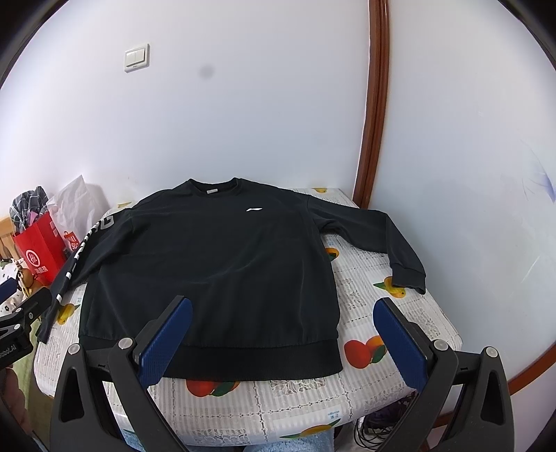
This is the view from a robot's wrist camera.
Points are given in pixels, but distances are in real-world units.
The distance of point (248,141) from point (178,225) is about 34.6 cm.
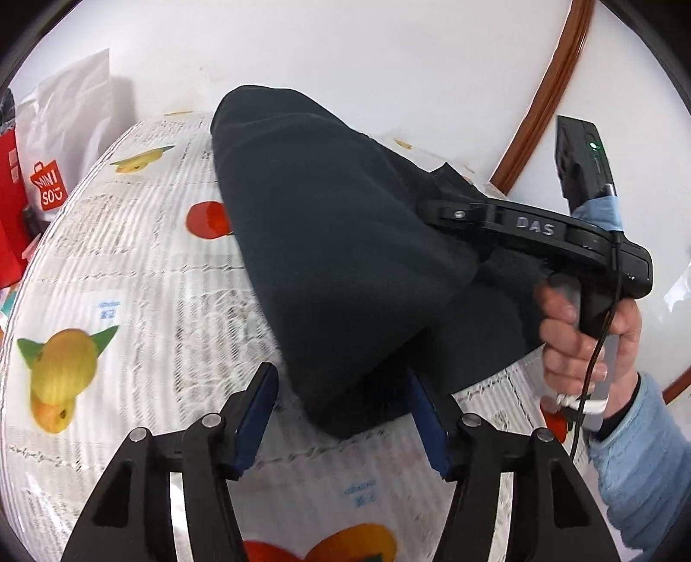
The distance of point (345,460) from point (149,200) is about 24.3 cm.
